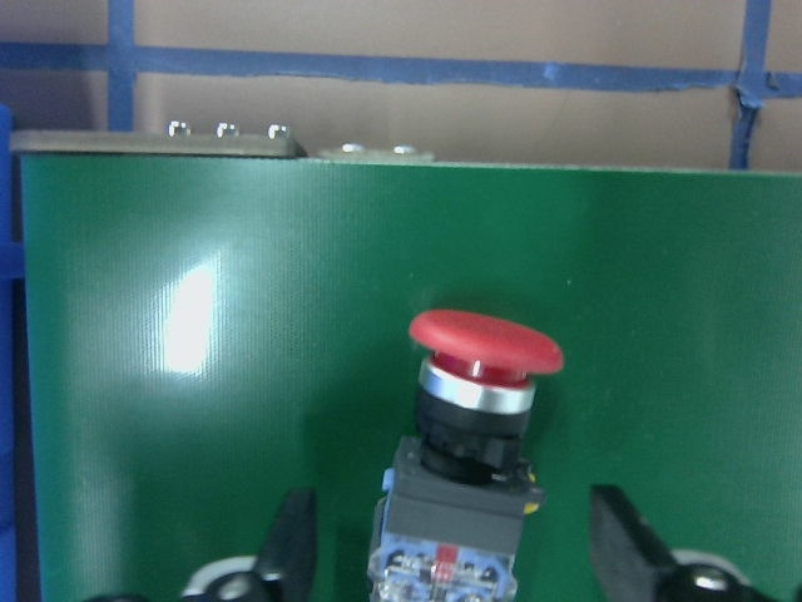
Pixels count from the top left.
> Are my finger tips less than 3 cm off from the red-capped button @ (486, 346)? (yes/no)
no
